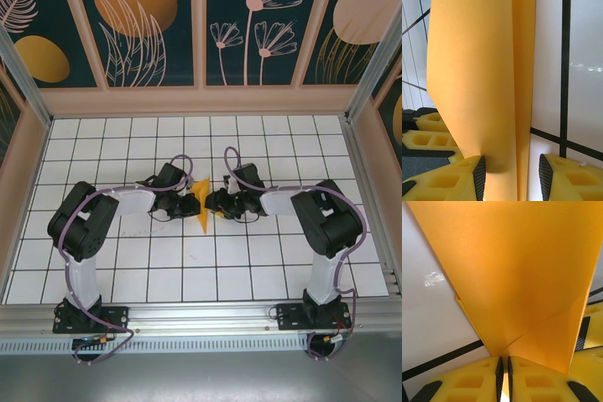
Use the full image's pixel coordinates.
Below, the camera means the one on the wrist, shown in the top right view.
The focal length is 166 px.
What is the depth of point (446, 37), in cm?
8.4
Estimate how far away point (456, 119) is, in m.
0.095
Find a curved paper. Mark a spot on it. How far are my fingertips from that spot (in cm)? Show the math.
Where the fingertips would meet: pixel (512, 163), depth ~ 9.3 cm
Curved paper: pixel (475, 83), depth ~ 8.7 cm
Forward = object depth - fingertip depth = 8.7 - 9.3 = -0.6 cm
Right of the fingertips ~ -2.0 cm
Down from the fingertips ~ -4.4 cm
Distance = sqrt(forward**2 + right**2 + down**2) = sqrt((-0.6)**2 + (-2.0)**2 + (-4.4)**2) = 4.9 cm
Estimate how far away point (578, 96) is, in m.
0.073
